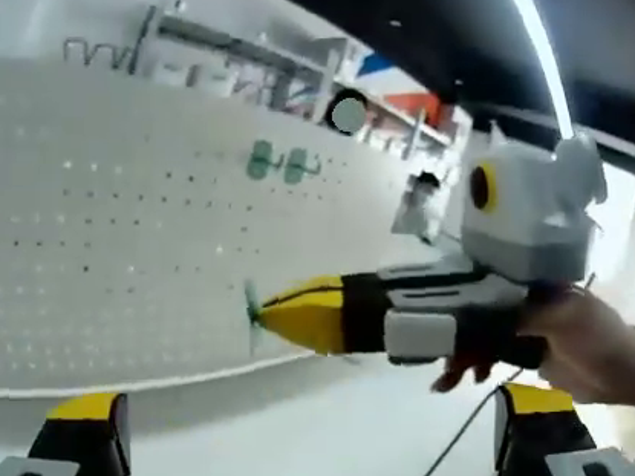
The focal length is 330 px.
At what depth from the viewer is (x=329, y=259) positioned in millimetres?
497

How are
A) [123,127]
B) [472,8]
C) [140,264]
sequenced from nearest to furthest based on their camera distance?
[123,127] < [140,264] < [472,8]

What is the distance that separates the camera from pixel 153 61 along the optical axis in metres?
1.666

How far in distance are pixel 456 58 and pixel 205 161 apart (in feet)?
12.706

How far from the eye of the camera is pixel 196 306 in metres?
0.372

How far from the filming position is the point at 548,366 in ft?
0.515

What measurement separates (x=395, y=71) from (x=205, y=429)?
4.397 m

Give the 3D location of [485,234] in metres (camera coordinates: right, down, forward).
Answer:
(0.088, -0.002, 0.153)

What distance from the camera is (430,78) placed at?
3.839 metres

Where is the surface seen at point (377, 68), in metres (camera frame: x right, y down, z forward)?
(0.757, -2.120, 3.635)

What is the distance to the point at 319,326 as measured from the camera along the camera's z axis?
14.8 cm

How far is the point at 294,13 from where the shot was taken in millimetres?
2709

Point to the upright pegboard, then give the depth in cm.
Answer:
(89,234), 25.8 cm

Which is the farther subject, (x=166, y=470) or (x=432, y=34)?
(x=432, y=34)

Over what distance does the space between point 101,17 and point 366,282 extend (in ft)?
9.510

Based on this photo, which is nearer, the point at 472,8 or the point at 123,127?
the point at 123,127

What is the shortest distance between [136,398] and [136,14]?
2.819 meters

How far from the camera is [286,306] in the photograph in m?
0.154
